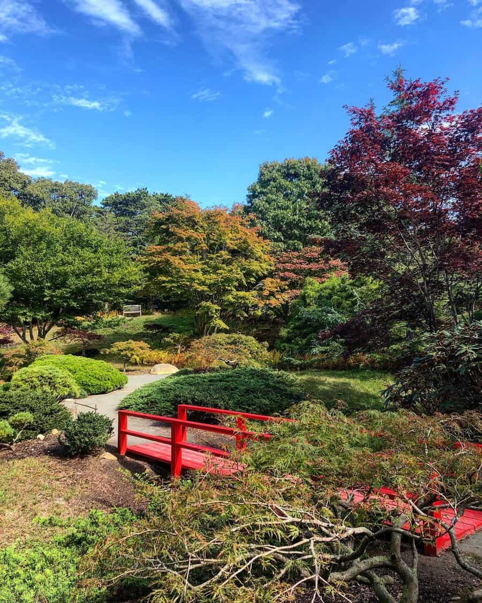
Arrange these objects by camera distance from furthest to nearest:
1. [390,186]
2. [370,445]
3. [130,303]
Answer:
[130,303] > [390,186] > [370,445]

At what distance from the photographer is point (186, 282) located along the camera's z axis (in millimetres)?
15336

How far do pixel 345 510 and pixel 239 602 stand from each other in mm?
1004

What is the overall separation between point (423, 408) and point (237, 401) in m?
3.24

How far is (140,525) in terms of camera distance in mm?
2234

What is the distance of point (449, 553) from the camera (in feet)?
9.46

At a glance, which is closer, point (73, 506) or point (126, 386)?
point (73, 506)

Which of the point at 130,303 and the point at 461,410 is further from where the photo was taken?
the point at 130,303

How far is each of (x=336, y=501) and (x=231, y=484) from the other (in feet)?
2.04

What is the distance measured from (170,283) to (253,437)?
500 inches

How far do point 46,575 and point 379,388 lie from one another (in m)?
8.26

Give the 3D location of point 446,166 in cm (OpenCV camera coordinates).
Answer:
(345, -226, 638)

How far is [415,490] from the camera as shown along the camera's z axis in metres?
1.97

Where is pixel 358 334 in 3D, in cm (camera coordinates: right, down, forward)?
(217, 61, 703)

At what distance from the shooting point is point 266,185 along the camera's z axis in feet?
77.8

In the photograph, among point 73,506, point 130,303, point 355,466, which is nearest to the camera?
point 355,466

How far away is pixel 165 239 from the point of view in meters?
17.9

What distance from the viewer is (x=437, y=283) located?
6.64m

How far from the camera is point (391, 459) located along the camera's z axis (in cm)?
216

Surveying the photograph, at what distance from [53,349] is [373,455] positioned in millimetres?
12514

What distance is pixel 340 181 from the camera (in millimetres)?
6918

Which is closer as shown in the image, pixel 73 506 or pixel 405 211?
pixel 73 506

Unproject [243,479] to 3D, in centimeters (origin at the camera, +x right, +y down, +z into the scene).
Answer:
(1, 93, 198)
